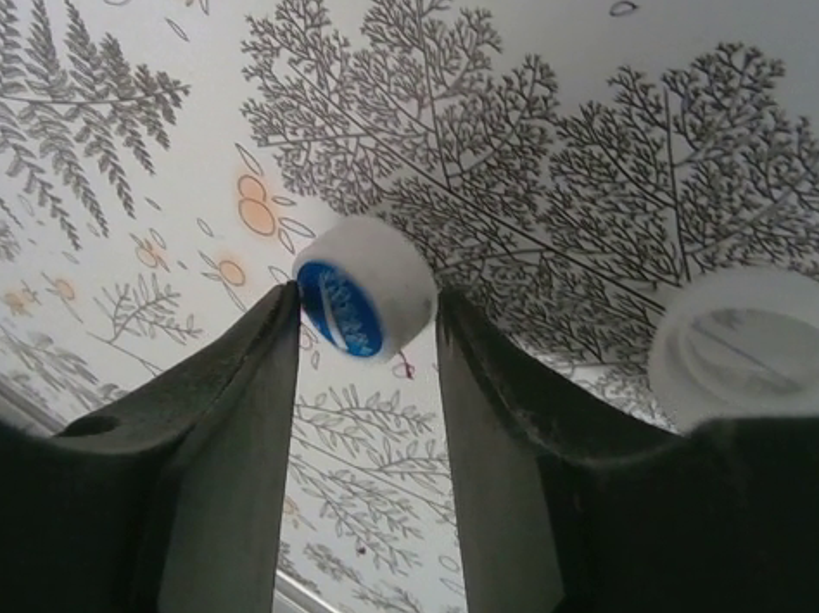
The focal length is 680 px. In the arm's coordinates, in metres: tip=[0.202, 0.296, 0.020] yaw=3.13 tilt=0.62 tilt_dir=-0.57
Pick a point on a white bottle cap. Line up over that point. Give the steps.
White bottle cap: pixel (363, 278)
Where the gripper would land: (368, 302)
Error right in the image ≈ 0.004 m
Error up in the image ≈ 0.012 m
Image right, in the arm's axes = (cos(yaw), sin(yaw)) = (cos(3.13), sin(3.13)) = (-1.000, 0.012)
Image up, in the arm's axes = (-sin(yaw), cos(yaw)) = (-0.012, -1.000)
Move = error right × image right + error up × image up = 0.004 × (-1.000, 0.012) + 0.012 × (-0.012, -1.000) = (-0.004, -0.012) m
Goal = tip + move = (0.202, 0.296) + (-0.004, -0.012) = (0.198, 0.284) m
Length of the move = √((-0.004)² + (-0.012)²) = 0.013 m
Lined up already (within 0.02 m)? 0.013 < 0.02, so yes
